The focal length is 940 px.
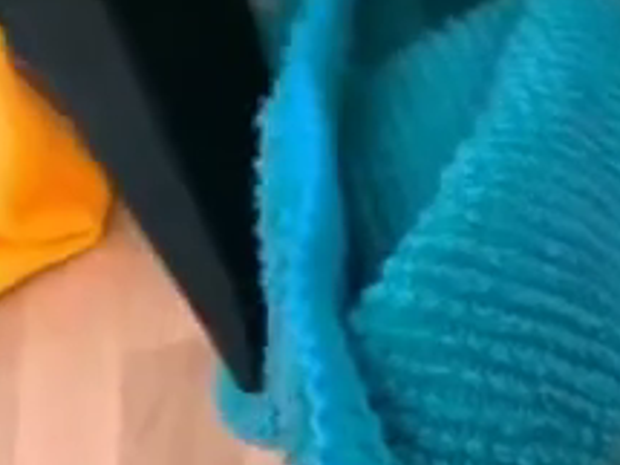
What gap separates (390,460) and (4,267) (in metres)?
0.327

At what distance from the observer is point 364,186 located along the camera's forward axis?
8.7cm

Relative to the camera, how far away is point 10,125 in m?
0.335

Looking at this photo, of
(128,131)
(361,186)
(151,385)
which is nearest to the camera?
(361,186)

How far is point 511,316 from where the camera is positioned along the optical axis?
0.077m

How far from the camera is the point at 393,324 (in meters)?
0.076

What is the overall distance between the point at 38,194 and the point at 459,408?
1.007ft

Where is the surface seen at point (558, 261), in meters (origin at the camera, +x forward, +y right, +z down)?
(0.078, 0.021, 0.003)

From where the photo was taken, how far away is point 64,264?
37.4cm

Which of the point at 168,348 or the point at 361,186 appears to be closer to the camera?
the point at 361,186

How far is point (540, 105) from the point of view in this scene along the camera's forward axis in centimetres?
8.4

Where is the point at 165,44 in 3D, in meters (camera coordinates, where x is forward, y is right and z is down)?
(0.115, -0.017, -0.022)

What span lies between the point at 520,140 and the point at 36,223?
1.010ft

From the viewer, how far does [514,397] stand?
7.5cm

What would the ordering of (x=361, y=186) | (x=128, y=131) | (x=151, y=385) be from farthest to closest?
(x=151, y=385)
(x=128, y=131)
(x=361, y=186)

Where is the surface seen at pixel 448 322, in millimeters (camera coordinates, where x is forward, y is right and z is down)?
(76, 11, 7)

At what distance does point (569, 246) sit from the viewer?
7.9 cm

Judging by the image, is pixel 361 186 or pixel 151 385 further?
pixel 151 385

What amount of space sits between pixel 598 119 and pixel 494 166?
0.039 ft

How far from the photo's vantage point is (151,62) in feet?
0.361

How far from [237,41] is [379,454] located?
76 millimetres

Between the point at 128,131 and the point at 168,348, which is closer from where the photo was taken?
the point at 128,131
